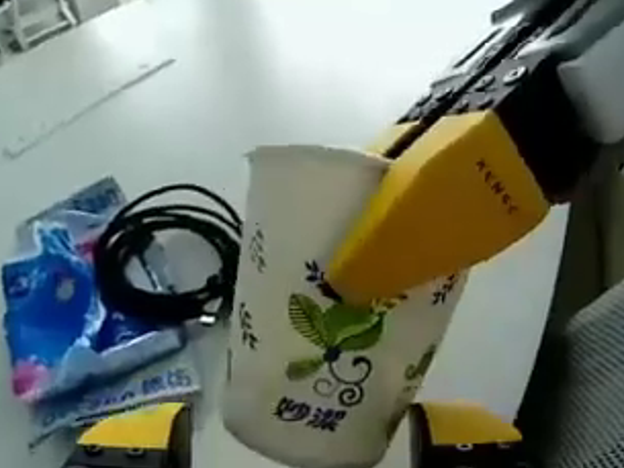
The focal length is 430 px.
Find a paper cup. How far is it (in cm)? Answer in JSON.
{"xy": [326, 375], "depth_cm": 9.4}
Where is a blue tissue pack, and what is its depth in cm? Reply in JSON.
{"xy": [46, 323], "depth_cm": 23.2}
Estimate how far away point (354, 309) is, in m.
0.092
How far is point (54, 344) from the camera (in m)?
0.219
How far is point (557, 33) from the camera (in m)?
0.083
